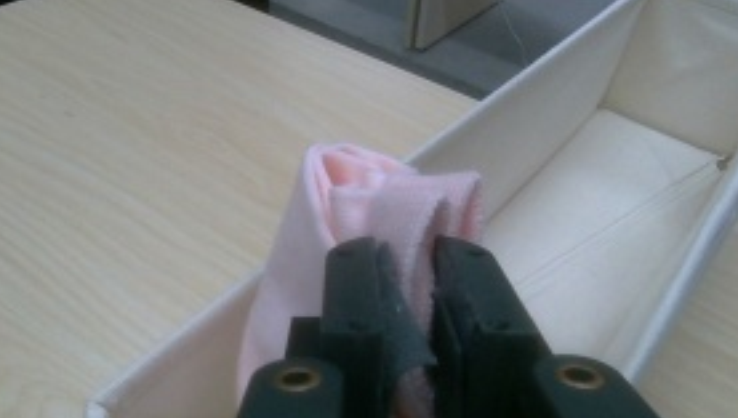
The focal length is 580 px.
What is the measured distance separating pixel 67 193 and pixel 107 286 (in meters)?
0.082

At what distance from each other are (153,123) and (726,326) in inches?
14.23

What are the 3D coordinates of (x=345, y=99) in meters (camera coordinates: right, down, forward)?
(-0.018, -0.079, 0.429)

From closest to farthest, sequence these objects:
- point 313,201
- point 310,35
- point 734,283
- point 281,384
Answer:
1. point 281,384
2. point 313,201
3. point 734,283
4. point 310,35

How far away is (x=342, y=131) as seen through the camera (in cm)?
40.0

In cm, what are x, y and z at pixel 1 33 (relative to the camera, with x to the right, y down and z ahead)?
(-29.8, -14.2, 46.6)

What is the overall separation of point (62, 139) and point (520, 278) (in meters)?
0.298

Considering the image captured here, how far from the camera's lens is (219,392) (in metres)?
0.169

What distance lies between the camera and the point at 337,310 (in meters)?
0.080

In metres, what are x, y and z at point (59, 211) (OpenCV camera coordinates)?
(-0.176, 0.002, 0.324)

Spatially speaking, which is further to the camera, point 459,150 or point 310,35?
point 310,35

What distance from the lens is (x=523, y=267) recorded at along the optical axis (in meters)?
0.300

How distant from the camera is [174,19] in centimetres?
50.2

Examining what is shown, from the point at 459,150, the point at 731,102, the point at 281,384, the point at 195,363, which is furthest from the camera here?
the point at 731,102

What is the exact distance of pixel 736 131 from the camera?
371 millimetres

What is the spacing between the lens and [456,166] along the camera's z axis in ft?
0.818

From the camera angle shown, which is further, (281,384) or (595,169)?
(595,169)

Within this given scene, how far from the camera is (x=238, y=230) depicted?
0.324 m

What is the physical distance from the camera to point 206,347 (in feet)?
0.515

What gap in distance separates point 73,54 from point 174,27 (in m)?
0.085

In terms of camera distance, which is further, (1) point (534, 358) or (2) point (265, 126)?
(2) point (265, 126)

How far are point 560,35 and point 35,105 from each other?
1776mm

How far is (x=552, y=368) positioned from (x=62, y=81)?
1.457 ft
